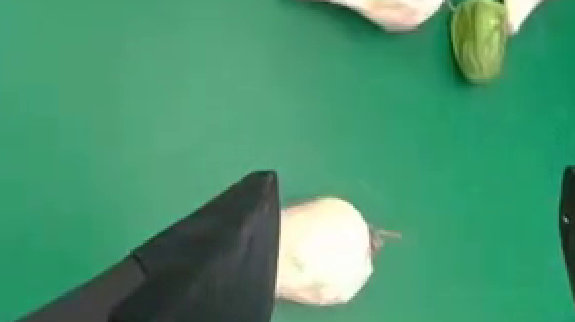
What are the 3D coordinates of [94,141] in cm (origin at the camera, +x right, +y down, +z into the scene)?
(-7.5, -0.8, 26.7)

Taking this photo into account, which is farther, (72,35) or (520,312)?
(520,312)

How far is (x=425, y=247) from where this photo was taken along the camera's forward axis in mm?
299

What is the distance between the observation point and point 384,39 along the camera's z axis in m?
0.308

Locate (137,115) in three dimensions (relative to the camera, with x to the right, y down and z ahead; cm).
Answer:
(-6.0, -1.9, 27.3)

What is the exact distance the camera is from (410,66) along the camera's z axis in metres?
0.310

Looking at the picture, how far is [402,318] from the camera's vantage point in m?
0.292

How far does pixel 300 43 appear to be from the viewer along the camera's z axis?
29.6cm

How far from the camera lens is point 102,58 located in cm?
27.2

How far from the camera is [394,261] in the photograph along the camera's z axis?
295 millimetres

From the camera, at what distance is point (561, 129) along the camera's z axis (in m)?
0.329

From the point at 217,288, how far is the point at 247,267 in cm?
1.1

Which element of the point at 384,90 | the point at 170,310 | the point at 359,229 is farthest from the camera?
the point at 384,90

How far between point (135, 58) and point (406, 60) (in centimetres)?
12.4

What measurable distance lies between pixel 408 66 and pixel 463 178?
0.196 feet

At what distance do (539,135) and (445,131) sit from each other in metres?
0.054

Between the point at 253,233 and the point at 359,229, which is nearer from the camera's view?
the point at 253,233

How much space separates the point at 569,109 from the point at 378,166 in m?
0.116

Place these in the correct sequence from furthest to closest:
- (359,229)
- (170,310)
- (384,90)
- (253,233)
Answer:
(384,90) → (359,229) → (253,233) → (170,310)

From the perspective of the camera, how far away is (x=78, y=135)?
26.6 centimetres

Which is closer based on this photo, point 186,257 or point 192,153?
point 186,257

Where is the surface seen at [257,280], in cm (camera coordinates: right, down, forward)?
(-0.4, 1.6, 9.1)

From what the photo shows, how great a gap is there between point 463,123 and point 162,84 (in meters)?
0.143
